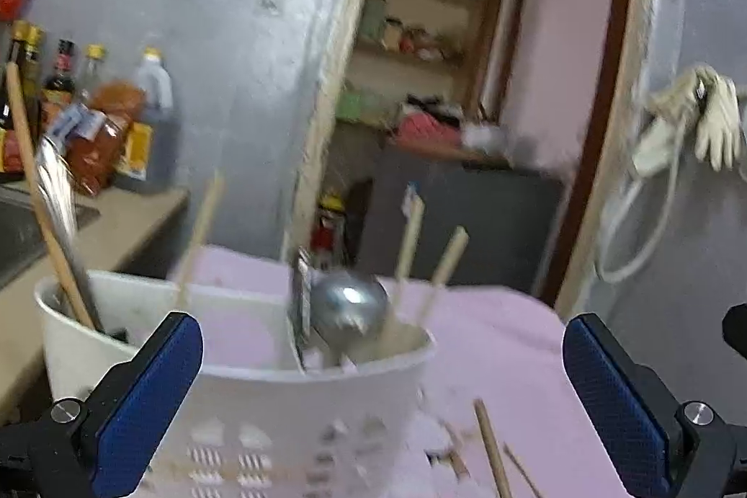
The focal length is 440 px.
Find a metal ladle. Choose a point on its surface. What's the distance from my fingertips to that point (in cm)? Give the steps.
Where the fingertips would meet: at (377, 307), depth ≈ 13.1 cm
Metal ladle: at (346, 303), depth ≈ 22.7 cm
Forward = object depth - fingertip depth = 22.7 - 13.1 = 9.6 cm
Right of the fingertips ≈ -1.6 cm
Down from the fingertips ≈ 2.4 cm
Total distance = sqrt(forward^2 + right^2 + down^2) = sqrt(9.6^2 + (-1.6)^2 + 2.4^2) = 10.0 cm
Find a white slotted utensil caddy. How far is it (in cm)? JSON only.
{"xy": [261, 426], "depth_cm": 15.5}
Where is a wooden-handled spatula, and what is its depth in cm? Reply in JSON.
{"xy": [41, 211], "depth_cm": 16.6}
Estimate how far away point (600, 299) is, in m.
1.04
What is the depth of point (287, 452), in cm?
16.3
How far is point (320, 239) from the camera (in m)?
1.86
